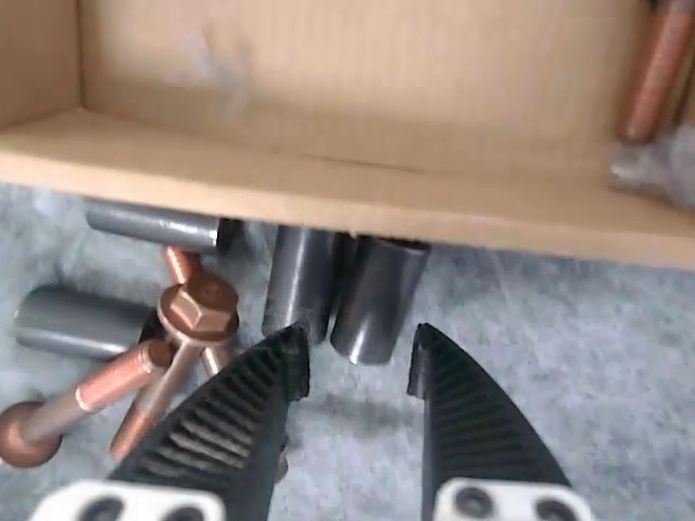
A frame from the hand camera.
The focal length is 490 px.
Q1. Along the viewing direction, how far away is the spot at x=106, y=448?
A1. It's about 16 centimeters away.

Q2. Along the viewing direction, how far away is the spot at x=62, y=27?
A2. It's about 12 centimeters away.

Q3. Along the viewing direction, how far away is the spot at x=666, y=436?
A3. It's about 14 centimeters away.

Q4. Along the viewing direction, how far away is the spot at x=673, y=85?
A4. It's about 11 centimeters away.

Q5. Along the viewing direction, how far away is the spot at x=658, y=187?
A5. It's about 11 centimeters away.

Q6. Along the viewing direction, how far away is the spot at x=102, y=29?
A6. It's about 12 centimeters away.

